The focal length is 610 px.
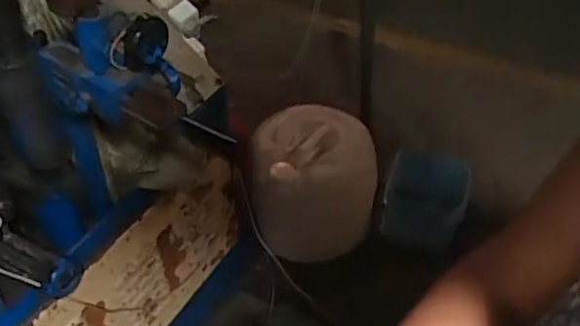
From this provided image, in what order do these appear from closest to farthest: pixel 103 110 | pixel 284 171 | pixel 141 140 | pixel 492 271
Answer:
pixel 492 271 < pixel 103 110 < pixel 141 140 < pixel 284 171

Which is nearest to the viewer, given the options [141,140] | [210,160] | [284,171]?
[141,140]

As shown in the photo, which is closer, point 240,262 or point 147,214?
point 147,214

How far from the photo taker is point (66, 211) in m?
0.955

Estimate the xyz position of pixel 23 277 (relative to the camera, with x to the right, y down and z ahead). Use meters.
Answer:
(-0.373, 0.162, 0.862)

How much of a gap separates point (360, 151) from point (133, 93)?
90.9 cm

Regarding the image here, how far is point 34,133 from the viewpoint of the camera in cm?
92.7

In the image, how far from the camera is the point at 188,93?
3.440 ft

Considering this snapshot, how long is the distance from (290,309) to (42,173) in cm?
76.6

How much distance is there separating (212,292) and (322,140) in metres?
0.462

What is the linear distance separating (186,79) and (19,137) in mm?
279

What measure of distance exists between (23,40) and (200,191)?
1.501ft

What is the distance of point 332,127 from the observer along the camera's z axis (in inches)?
60.15

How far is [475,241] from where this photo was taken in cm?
164.7

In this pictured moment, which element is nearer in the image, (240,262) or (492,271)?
(492,271)

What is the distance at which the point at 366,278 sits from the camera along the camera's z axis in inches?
61.49

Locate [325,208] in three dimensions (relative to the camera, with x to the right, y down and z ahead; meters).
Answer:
(0.092, 0.115, 1.533)

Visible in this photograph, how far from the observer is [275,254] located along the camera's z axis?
153.8 cm

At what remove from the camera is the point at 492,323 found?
14.28 inches

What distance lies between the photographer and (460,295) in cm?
37.1

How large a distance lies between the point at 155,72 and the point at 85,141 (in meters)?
0.233

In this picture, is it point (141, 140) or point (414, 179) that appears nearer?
point (141, 140)

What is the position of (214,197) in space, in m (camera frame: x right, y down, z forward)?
(-0.149, 0.068, 1.203)
